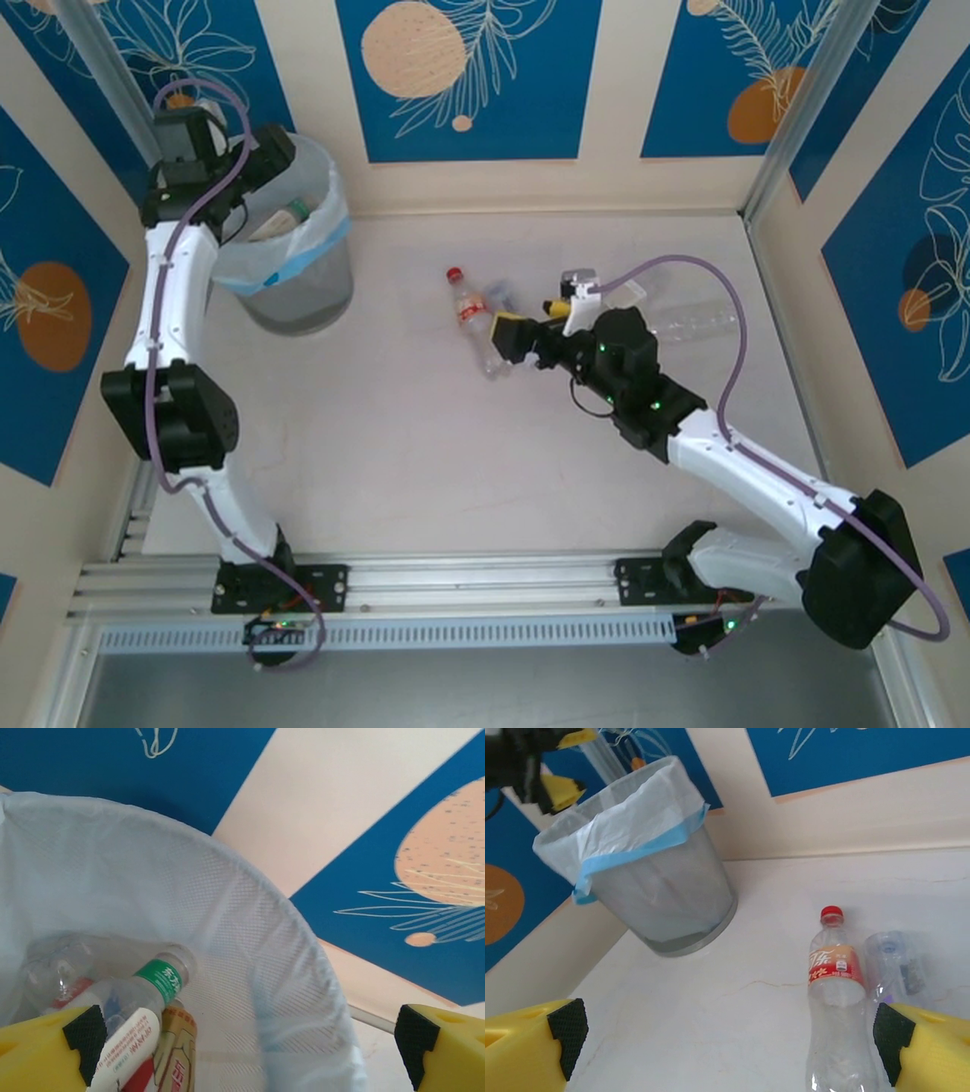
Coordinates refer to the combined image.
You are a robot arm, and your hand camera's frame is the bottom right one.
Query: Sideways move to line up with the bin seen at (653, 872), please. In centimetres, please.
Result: Left by 11.1 centimeters.
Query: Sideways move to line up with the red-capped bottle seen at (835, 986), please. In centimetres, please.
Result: Right by 11.3 centimeters.
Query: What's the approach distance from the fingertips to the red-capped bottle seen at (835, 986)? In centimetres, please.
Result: 17.8 centimeters.
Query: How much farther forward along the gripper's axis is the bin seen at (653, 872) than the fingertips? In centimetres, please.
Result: 34.2 centimeters.
